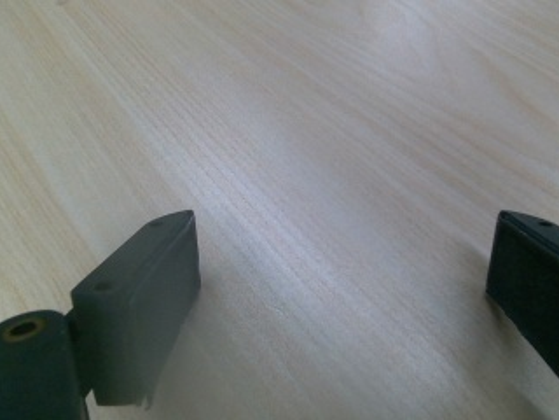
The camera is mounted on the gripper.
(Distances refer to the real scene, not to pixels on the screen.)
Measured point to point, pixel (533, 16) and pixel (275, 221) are 14.3 cm apart.
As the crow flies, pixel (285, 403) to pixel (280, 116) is 9.0 cm.
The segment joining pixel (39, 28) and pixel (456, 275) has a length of 18.8 cm.
